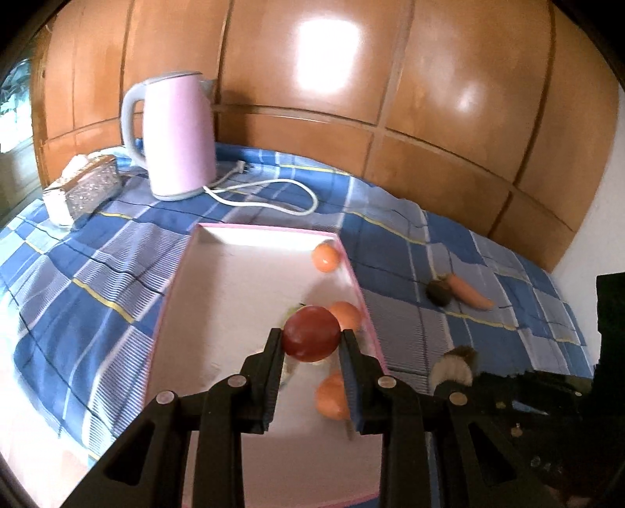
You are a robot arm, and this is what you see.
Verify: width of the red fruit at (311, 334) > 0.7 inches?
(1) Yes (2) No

1

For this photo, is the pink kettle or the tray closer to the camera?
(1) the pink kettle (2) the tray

2

